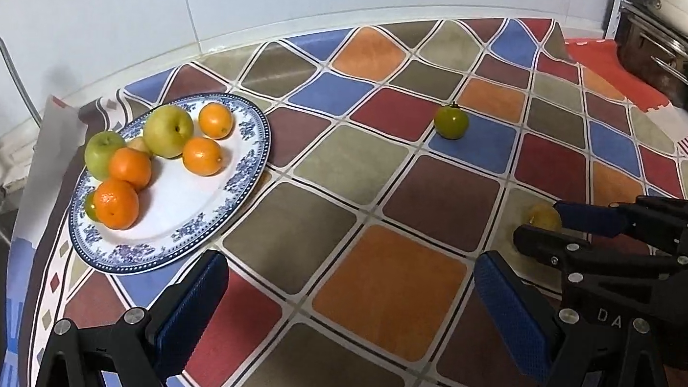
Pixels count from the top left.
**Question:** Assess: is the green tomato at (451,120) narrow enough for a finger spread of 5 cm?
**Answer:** Yes

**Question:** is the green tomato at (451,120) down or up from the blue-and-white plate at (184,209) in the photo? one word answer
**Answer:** Up

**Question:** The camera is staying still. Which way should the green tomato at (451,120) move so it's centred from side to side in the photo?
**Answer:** Left

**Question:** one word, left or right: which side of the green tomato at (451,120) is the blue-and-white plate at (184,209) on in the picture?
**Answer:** Left

